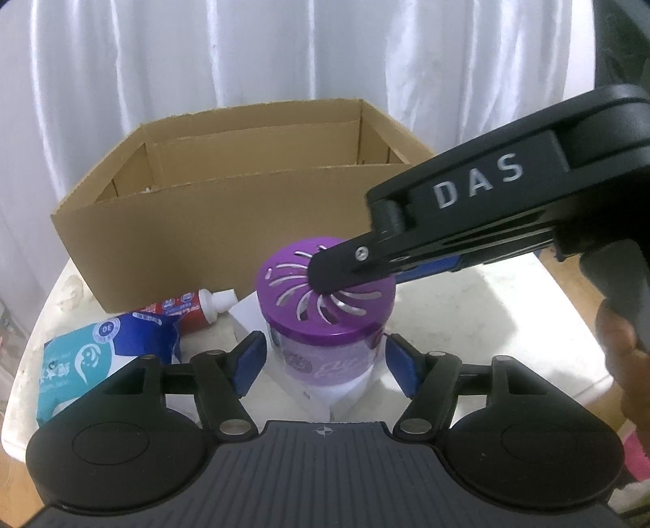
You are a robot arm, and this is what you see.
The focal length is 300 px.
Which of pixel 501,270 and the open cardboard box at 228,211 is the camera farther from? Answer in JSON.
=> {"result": "pixel 501,270"}
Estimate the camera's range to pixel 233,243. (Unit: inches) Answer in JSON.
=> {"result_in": 8.3}
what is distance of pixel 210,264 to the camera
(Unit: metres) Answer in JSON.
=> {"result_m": 0.219}
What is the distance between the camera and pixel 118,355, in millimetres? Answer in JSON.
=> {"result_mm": 142}
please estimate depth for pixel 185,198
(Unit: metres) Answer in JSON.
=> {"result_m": 0.181}
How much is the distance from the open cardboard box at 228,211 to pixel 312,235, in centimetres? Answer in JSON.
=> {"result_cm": 6.2}
